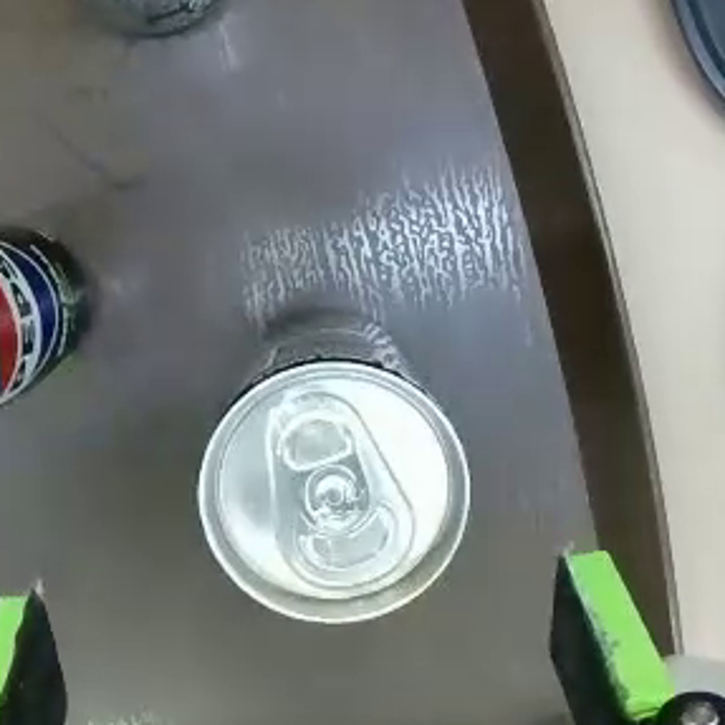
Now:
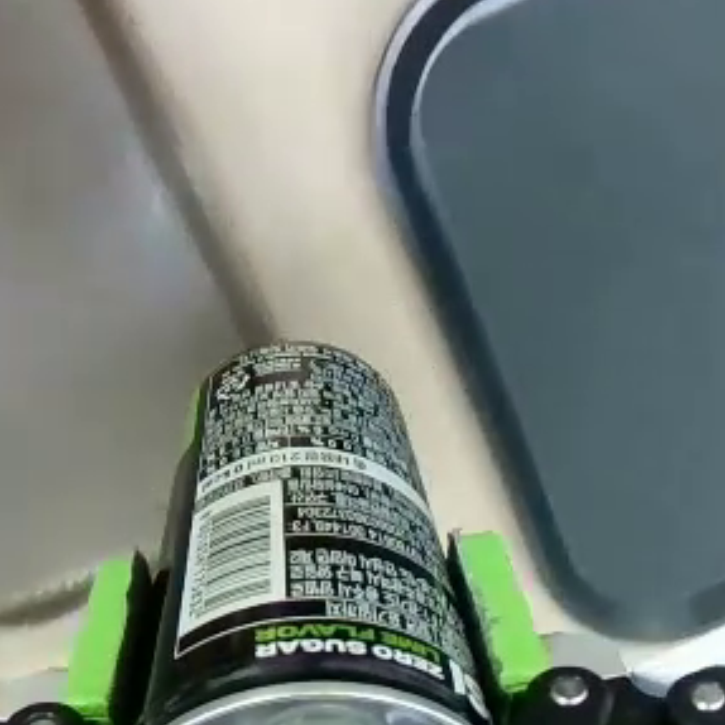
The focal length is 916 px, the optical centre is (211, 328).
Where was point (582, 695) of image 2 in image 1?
on the gripper
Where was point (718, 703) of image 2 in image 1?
on the gripper
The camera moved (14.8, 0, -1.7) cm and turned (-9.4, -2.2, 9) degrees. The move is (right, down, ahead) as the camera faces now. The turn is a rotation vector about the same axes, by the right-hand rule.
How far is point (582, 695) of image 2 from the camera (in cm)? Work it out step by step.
Match in image 1: it moves with the camera, so can't triangulate
Depth ~ 10.1 cm
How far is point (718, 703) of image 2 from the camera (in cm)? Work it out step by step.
Match in image 1: it moves with the camera, so can't triangulate
Depth ~ 9.7 cm
